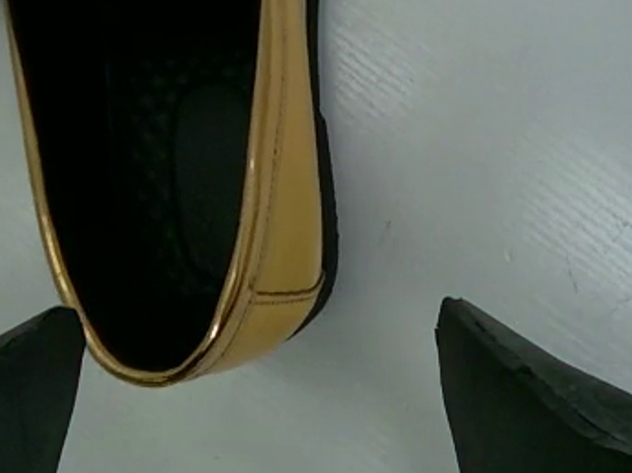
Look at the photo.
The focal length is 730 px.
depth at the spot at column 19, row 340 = 5 in
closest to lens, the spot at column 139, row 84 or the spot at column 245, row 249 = the spot at column 245, row 249
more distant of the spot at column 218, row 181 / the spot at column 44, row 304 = the spot at column 44, row 304
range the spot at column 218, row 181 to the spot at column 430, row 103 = 3 in
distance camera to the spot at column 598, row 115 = 10 in
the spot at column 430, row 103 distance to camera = 10 in
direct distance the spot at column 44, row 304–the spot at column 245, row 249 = 6 in
